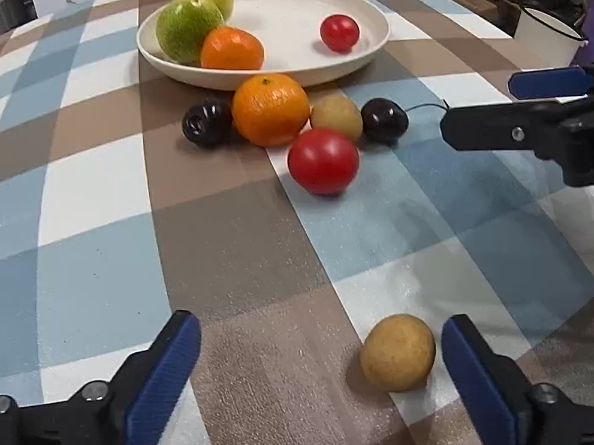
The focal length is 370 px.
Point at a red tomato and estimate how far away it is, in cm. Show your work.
Pixel: (321, 159)
Edges: (294, 141), (351, 181)
Apparent size = √((351 − 294)² + (181 − 141)²) = 70 px
Actual size ≈ 3.1 cm
Distance = focal length × actual size ÷ apparent size = 370 × 3.1 ÷ 70 = 16.4 cm
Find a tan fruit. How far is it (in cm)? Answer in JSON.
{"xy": [397, 353], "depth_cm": 11.0}
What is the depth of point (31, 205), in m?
0.160
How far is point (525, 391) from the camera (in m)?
0.071
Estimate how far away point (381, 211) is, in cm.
17.4
